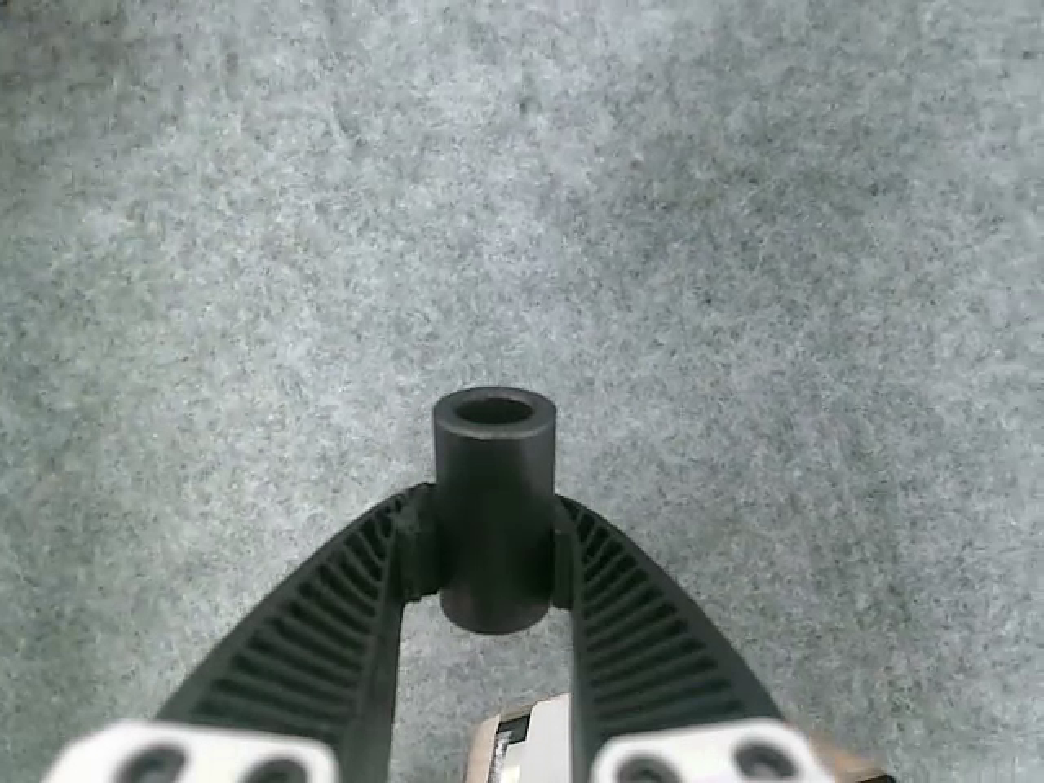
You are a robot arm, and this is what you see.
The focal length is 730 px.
The breadth of the black sleeve is about 2.0 cm.
Physically, the black sleeve is about 4.3 cm in length.
